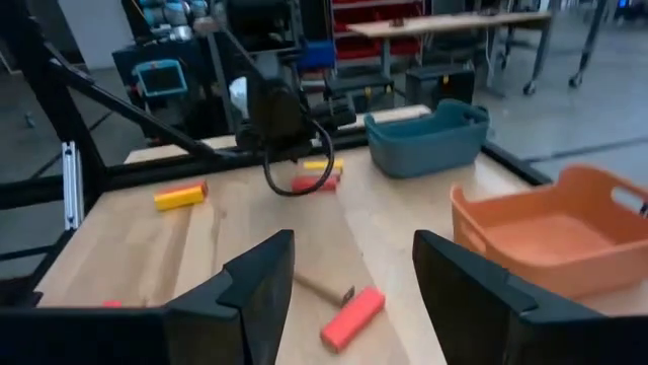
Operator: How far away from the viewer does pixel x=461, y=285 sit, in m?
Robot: 0.08
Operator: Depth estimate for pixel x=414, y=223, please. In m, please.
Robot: 0.46
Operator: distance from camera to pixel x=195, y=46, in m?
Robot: 2.35
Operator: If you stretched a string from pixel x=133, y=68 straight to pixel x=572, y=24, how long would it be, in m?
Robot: 5.47
